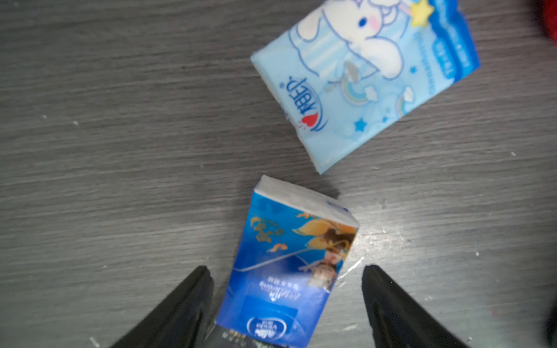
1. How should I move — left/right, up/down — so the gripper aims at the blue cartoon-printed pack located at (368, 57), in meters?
Right 0.030 metres and up 0.090 metres
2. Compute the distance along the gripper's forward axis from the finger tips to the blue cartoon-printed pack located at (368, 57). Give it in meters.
0.016 metres
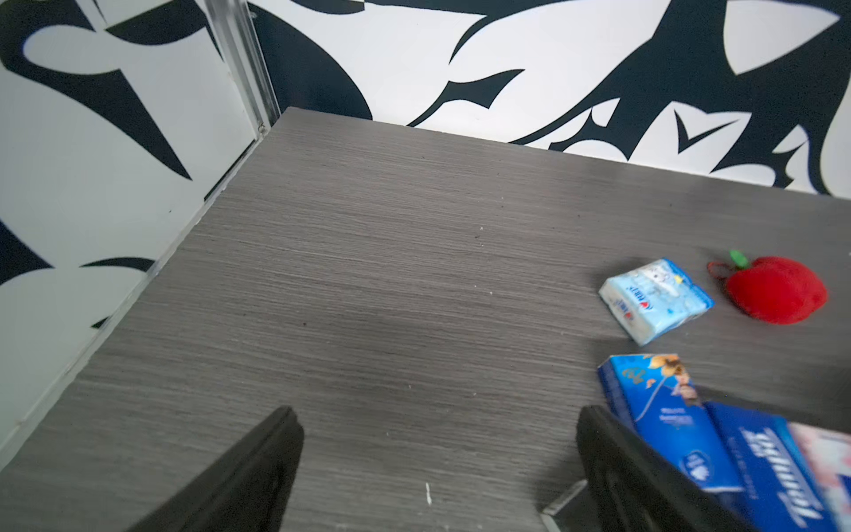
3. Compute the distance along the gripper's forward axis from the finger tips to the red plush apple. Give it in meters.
0.156 metres
